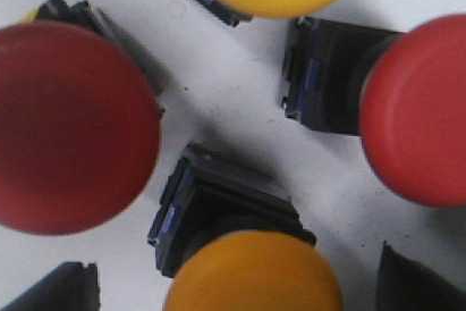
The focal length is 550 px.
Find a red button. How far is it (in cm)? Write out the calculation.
Pixel: (49, 134)
Edge pixels: (47, 22), (47, 233)
Span in pixels = 233 - 22 = 211 px
Actual span: about 3.7 cm
Distance from the camera = focal length * actual span / span in pixels = 550 * 3.7 / 211 = 9.6 cm
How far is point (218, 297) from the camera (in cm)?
11.2
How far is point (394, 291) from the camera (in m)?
0.11
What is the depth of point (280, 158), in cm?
18.7
